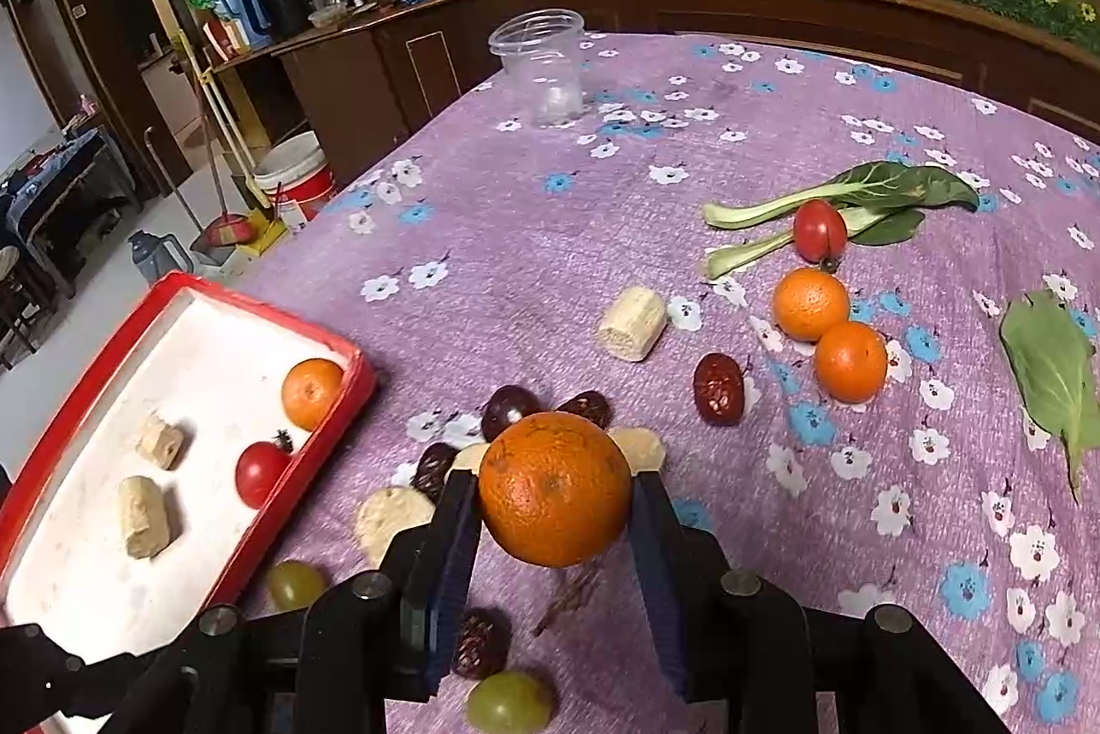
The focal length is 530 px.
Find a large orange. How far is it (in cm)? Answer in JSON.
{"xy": [553, 477], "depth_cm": 10.9}
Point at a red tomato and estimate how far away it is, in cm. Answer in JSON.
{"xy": [819, 230], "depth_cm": 24.2}
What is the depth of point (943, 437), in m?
0.178
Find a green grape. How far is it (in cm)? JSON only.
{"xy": [510, 705], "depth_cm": 13.8}
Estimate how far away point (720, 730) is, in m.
0.132
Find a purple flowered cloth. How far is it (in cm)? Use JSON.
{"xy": [473, 261], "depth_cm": 30.3}
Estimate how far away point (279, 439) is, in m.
0.215
